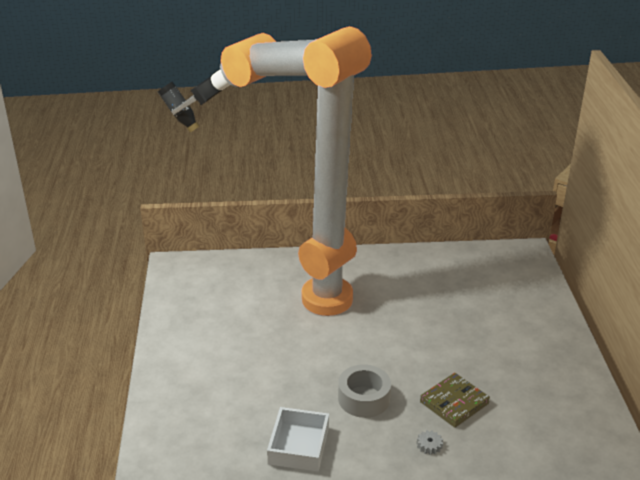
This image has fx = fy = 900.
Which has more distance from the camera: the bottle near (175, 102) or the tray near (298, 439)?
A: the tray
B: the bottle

B

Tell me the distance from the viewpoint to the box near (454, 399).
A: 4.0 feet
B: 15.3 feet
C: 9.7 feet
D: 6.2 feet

D

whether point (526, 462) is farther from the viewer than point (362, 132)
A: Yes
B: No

B

